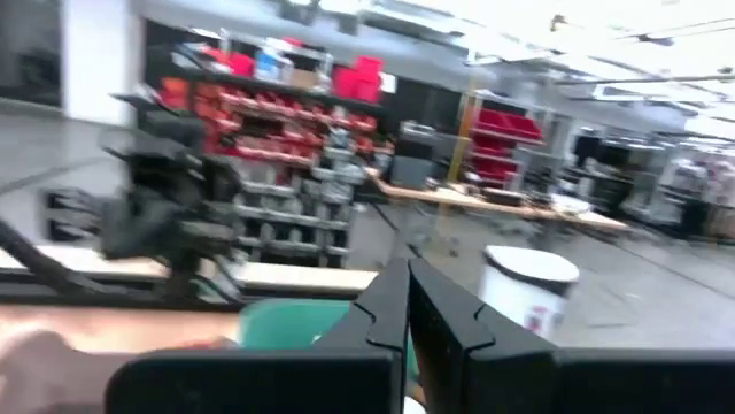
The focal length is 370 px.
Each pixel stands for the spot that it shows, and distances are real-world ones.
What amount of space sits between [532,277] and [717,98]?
16.260ft

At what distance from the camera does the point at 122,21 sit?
4.186m

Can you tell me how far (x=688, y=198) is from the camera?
489.2 cm

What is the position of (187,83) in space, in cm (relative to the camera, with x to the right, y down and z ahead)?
(-112.7, -77.4, 226.2)

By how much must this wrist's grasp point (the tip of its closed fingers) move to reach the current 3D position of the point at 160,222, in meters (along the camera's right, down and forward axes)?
(-0.222, -0.005, 0.259)

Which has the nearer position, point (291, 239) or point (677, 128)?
point (291, 239)

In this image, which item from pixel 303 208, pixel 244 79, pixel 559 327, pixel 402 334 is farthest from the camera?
pixel 559 327

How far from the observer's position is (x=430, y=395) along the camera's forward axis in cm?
7.9

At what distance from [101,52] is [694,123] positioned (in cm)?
748.3

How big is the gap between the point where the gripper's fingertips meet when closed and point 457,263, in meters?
3.222

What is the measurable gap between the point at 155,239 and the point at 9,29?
18.223 ft

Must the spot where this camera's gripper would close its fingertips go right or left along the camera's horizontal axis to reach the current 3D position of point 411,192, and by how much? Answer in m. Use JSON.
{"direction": "right", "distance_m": 0.239}

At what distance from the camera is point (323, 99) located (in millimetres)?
2078

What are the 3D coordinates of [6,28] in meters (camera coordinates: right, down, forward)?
(-3.955, -1.959, 3.978)

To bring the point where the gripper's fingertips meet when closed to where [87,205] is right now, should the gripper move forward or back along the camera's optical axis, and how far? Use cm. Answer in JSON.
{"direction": "forward", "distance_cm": 27.0}

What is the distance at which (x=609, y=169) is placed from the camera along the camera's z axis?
16.083 feet

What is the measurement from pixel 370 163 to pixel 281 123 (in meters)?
0.630

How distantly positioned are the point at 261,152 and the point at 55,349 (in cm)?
186.2

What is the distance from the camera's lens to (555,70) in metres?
4.879

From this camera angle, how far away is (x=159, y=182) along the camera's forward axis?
39.3 cm

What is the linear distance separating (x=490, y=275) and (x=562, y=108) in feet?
13.248

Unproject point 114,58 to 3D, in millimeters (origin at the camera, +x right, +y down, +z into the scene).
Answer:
(-3002, -1765, 4272)

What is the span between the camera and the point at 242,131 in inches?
84.04

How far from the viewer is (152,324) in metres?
0.509

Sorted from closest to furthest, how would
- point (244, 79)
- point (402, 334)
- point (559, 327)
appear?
1. point (402, 334)
2. point (244, 79)
3. point (559, 327)

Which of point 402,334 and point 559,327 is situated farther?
point 559,327

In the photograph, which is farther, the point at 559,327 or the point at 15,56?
the point at 15,56
